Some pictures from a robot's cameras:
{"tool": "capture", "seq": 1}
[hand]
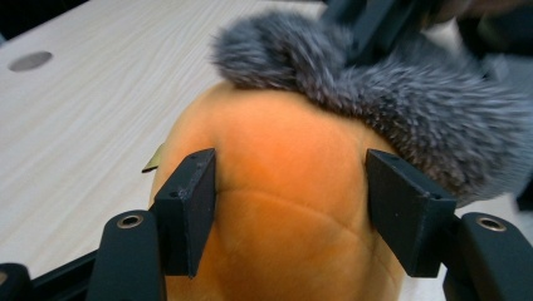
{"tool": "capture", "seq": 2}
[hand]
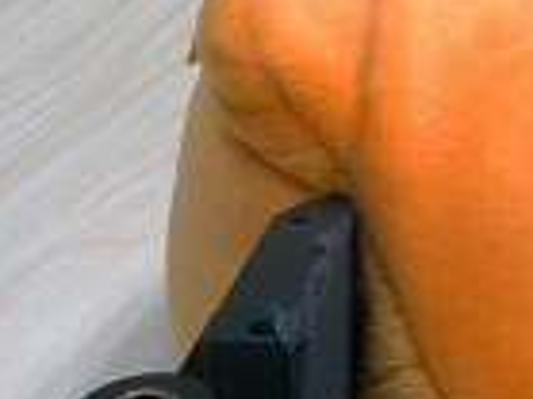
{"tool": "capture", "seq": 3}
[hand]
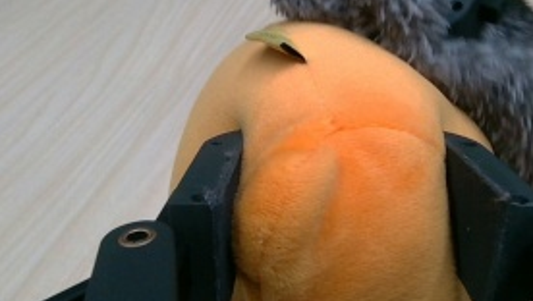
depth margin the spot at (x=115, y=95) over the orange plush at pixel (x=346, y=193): 8.7 inches.
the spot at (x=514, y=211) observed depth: 2.6 inches.
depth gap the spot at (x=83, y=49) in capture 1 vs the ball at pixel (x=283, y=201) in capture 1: 11.3 inches.
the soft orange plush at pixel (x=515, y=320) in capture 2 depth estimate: 3.3 inches.
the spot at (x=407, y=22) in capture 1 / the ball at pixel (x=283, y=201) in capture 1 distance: 3.3 inches.
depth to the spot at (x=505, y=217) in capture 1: 6.9 inches.
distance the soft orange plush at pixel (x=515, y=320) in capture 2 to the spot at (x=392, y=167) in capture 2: 0.8 inches.
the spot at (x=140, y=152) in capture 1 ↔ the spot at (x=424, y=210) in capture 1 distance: 8.8 inches.
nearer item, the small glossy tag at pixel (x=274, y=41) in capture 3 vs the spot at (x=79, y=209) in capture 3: The small glossy tag at pixel (x=274, y=41) in capture 3.
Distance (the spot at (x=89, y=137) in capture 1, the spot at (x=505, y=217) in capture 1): 13.0 inches.
